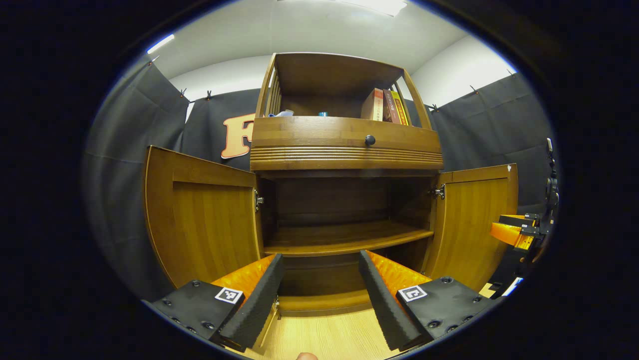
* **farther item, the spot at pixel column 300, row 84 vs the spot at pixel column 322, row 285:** The spot at pixel column 300, row 84
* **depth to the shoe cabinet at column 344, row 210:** 73.2 centimetres
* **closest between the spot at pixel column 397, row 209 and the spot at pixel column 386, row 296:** The spot at pixel column 386, row 296
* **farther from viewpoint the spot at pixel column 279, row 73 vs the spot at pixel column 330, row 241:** The spot at pixel column 279, row 73
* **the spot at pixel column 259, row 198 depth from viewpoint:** 35.5 centimetres
